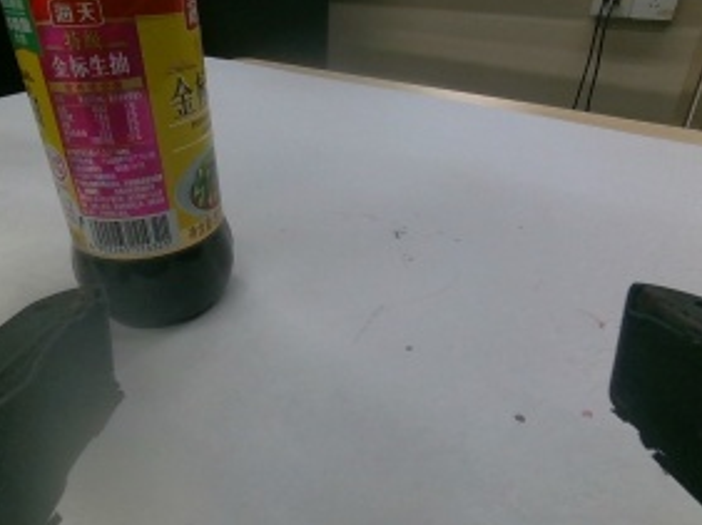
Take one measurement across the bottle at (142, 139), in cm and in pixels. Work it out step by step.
Actual size ≈ 5.7 cm
Edges: (46, 153), (211, 130)
Apparent size = √((211 - 46)² + (153 - 130)²) = 167 px
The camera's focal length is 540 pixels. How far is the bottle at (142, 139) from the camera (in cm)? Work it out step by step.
Depth = focal length × actual size / apparent size = 540 × 5.7 / 167 = 18.4 cm
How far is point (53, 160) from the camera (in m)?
0.188
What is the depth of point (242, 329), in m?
0.223
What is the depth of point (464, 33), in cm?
149.8
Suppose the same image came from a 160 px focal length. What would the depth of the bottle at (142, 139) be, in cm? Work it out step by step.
Depth = focal length × actual size / apparent size = 160 × 5.7 / 167 = 5.5 cm
